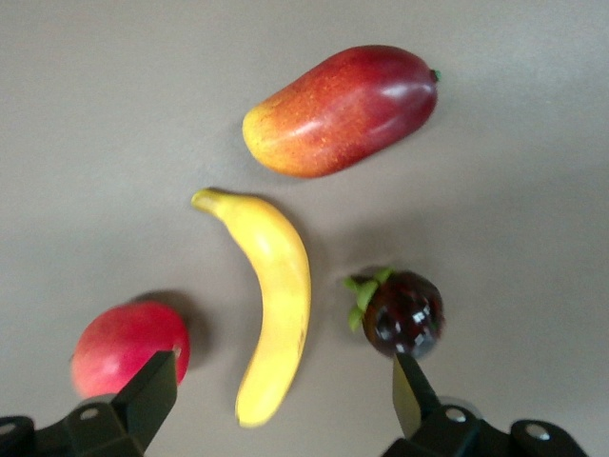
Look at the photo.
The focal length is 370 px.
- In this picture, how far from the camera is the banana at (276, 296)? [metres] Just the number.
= 0.257
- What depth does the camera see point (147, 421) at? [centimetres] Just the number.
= 12.4
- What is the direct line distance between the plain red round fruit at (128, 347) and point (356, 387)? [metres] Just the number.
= 0.182
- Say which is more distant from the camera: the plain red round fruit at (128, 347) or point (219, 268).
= point (219, 268)
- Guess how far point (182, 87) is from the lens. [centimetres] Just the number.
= 26.2
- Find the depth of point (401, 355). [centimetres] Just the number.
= 14.6
